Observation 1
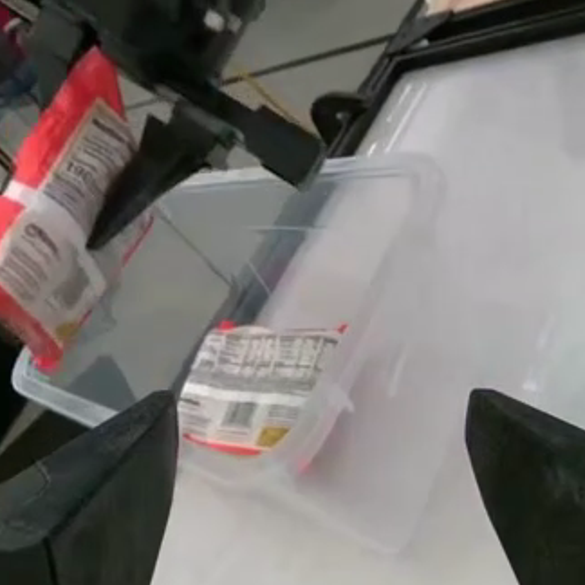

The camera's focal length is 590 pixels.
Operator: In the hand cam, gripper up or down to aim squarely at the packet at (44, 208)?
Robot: up
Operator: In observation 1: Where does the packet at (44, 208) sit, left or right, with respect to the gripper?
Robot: left
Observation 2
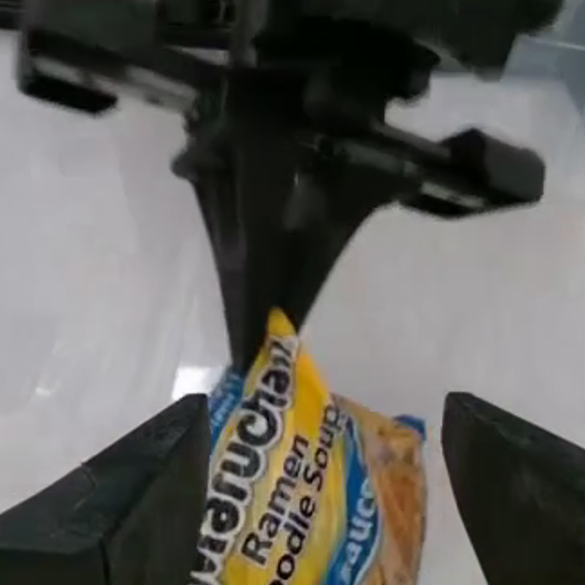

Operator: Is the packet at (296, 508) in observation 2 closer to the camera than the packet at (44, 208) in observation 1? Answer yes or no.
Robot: yes
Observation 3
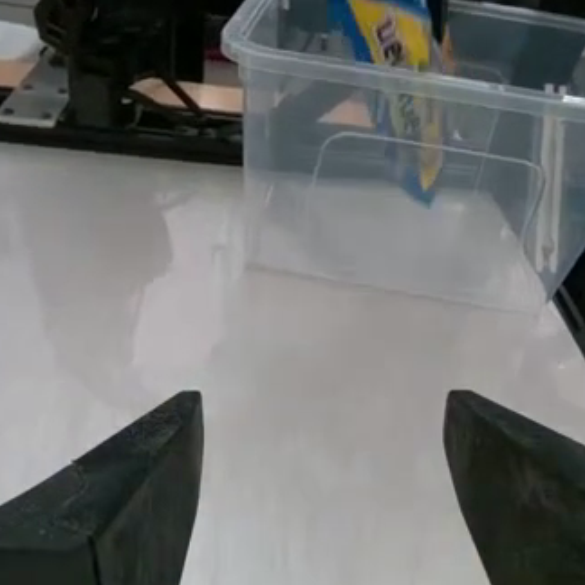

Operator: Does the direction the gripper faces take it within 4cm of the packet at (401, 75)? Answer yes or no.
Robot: no
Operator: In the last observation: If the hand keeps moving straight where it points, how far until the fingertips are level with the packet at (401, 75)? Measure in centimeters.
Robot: 22.5cm
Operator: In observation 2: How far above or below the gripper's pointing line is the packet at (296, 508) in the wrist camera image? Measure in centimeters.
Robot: down by 5.0cm
